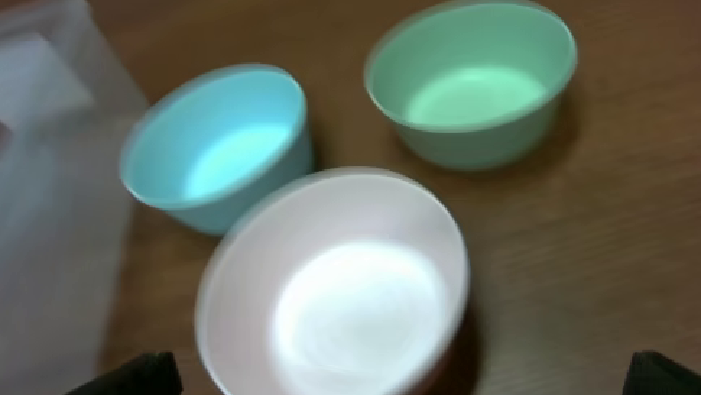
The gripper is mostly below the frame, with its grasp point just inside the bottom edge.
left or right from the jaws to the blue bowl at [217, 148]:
left
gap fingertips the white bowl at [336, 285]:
15.4 centimetres
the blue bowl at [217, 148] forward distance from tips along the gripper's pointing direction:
25.4 centimetres
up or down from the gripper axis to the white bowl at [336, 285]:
down
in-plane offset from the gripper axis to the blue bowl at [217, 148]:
13.0 centimetres left / 3.1 centimetres down
